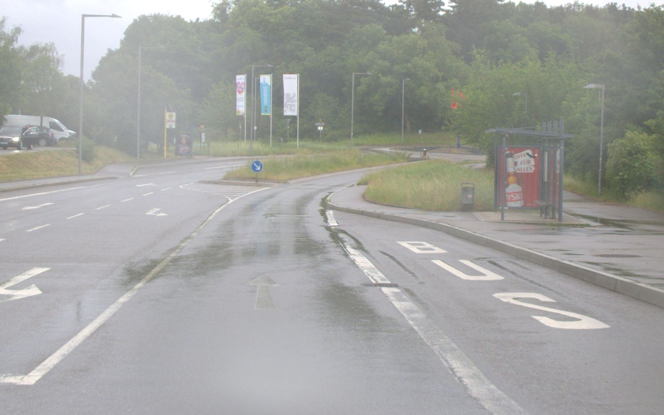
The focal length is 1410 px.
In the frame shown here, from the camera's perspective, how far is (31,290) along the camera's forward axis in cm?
1497

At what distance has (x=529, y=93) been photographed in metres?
76.3

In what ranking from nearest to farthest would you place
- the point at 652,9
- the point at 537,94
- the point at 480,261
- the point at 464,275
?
the point at 464,275 → the point at 480,261 → the point at 652,9 → the point at 537,94

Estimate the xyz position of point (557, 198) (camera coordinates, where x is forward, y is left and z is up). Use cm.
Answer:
(3766, -601, 25)

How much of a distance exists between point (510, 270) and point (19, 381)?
1054 centimetres

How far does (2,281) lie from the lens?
15.7 m

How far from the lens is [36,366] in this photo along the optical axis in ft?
32.2

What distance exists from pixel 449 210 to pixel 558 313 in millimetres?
20850

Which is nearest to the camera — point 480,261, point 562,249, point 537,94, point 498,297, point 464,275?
point 498,297

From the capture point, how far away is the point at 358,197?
45490 mm

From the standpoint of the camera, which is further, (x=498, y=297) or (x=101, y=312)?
(x=498, y=297)

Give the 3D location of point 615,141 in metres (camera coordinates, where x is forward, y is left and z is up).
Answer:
(57.64, -11.55, 2.67)

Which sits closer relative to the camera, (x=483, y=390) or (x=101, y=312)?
(x=483, y=390)

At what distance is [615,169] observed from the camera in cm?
5796

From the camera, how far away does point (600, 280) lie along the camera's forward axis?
17.2m

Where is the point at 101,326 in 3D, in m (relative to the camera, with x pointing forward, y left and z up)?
(11.93, 1.96, -1.01)

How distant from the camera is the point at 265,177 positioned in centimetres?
7031

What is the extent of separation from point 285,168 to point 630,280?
2381 inches

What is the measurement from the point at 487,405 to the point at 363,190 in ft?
131

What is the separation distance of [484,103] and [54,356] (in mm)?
70397

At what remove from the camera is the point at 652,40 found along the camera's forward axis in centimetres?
5879

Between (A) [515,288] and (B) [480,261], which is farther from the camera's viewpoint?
(B) [480,261]

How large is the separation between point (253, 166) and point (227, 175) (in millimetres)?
7535
